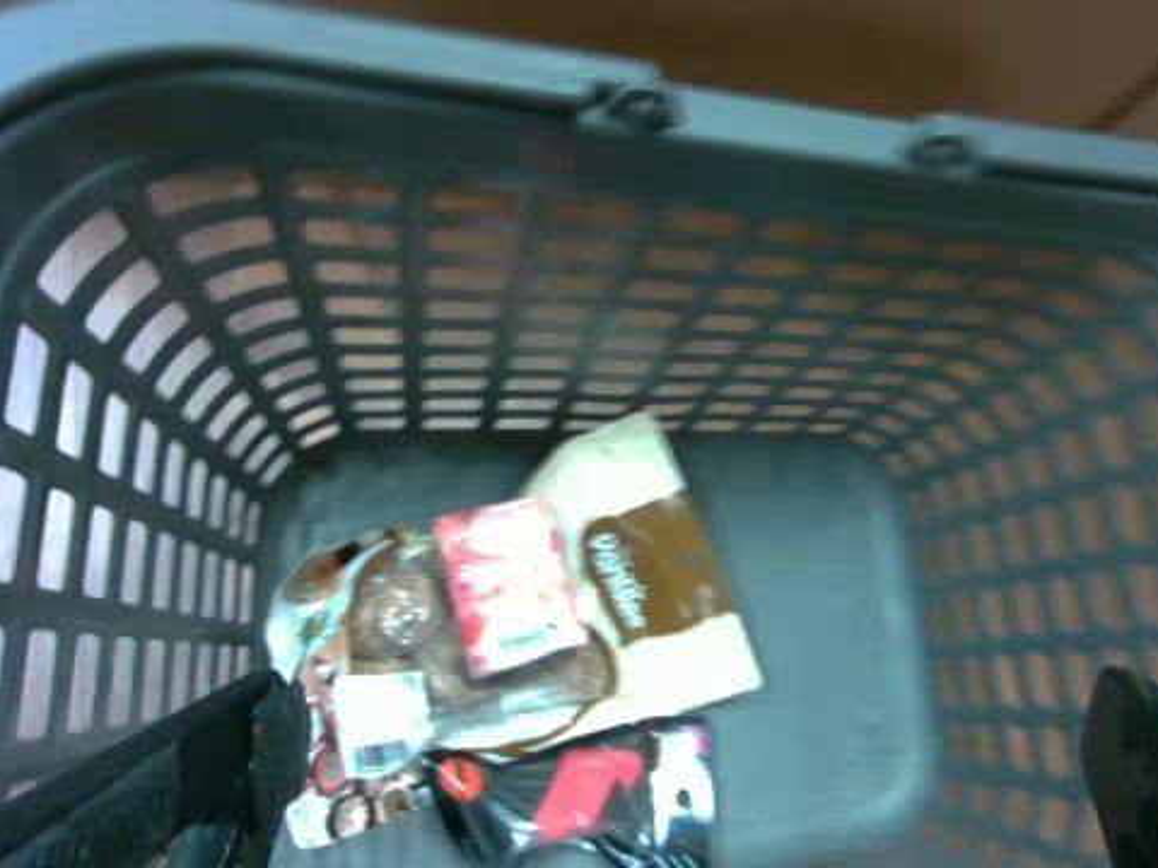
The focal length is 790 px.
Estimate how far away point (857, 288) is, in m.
0.314
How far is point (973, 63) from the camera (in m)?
0.486
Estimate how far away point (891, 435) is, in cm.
46.2
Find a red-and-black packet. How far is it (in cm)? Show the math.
Location: (609, 794)
Edge pixels: (435, 793), (712, 793)
Apparent size = 712 − 435 = 277 px
Actual size ≈ 13.7 cm
Distance from the camera = focal length × actual size ÷ apparent size = 790 × 13.7 ÷ 277 = 39.1 cm
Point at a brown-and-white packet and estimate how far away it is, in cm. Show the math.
Location: (652, 594)
Edge pixels: (569, 442), (656, 713)
Apparent size = √((656 − 569)² + (713 − 442)²) = 285 px
Actual size ≈ 14.8 cm
Distance from the camera = focal length × actual size ÷ apparent size = 790 × 14.8 ÷ 285 = 41.0 cm
